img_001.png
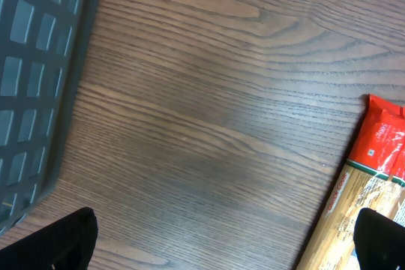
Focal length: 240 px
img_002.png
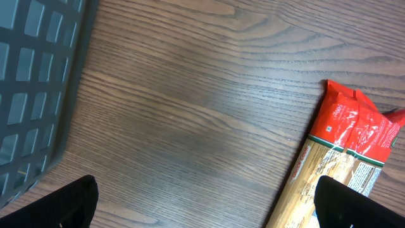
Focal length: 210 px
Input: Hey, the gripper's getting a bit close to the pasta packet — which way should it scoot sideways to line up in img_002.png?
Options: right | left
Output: right
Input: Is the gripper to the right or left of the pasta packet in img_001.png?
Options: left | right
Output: left
